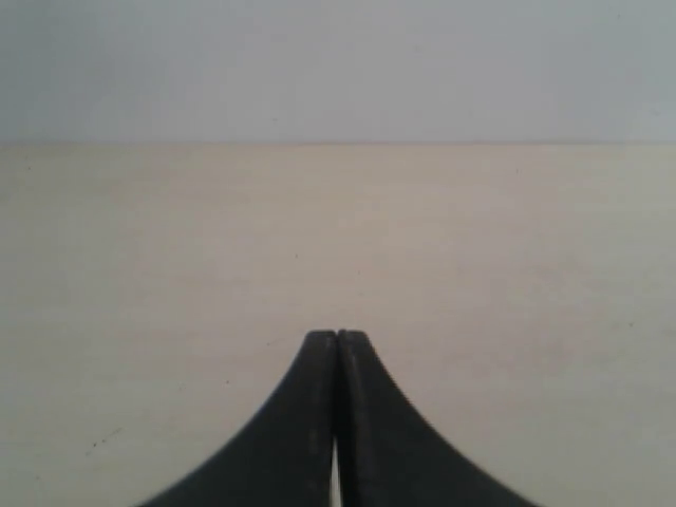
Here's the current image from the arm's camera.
Looking at pixel (x=60, y=235) and pixel (x=71, y=68), what sits nearer the lens is pixel (x=60, y=235).
Looking at pixel (x=554, y=23) and pixel (x=109, y=479), what sits nearer the lens is pixel (x=109, y=479).
Looking at pixel (x=368, y=464) and pixel (x=408, y=297), what sits nearer the lens is pixel (x=368, y=464).
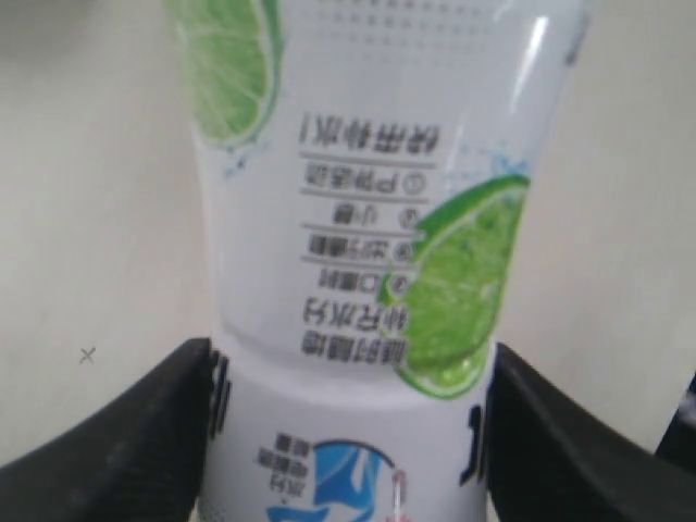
Looking at pixel (x=554, y=314) and pixel (x=151, y=473), what sits nearer the lens is pixel (x=151, y=473).
Looking at pixel (x=122, y=494) and pixel (x=585, y=95), what sits nearer the lens is pixel (x=122, y=494).
Looking at pixel (x=249, y=293) and pixel (x=101, y=230), what sits nearer the lens is pixel (x=249, y=293).
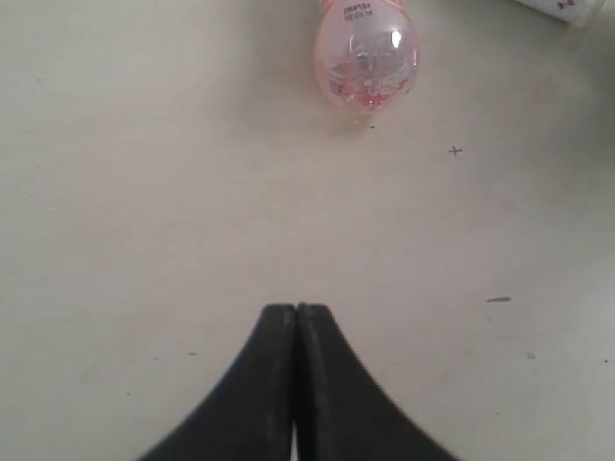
Looking at pixel (x=158, y=406) and pixel (x=168, y=72), what sits nearer the lens is pixel (x=158, y=406).
Looking at pixel (x=105, y=158) and pixel (x=243, y=434), what sits nearer the lens is pixel (x=243, y=434).
Looking at pixel (x=330, y=288) and pixel (x=144, y=7), what sits nearer the lens is pixel (x=330, y=288).
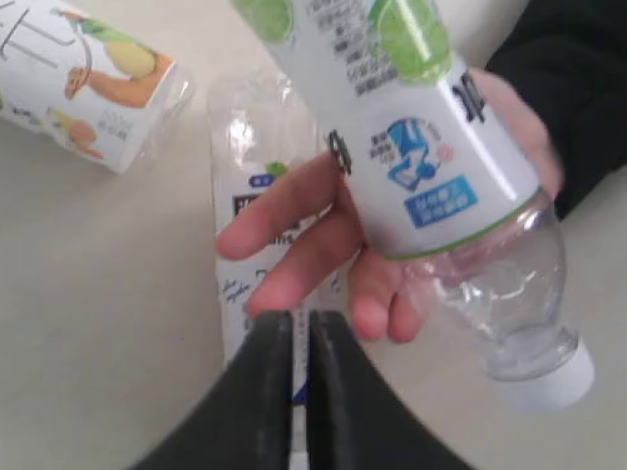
Looking at pixel (x=538, y=10) and pixel (x=439, y=174), what sits nearer the lens is pixel (x=439, y=174).
Looking at pixel (x=33, y=399) and pixel (x=339, y=326), what sits nearer the lens is pixel (x=339, y=326).
Looking at pixel (x=129, y=295) and pixel (x=30, y=54), what sits nearer the lens is pixel (x=30, y=54).
